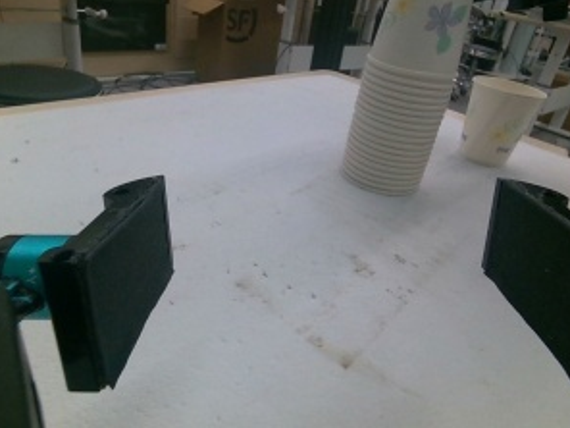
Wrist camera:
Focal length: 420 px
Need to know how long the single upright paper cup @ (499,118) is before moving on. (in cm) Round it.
9 centimeters

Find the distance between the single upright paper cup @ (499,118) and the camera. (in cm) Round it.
42 centimeters

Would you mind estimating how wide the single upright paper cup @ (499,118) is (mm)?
66 millimeters

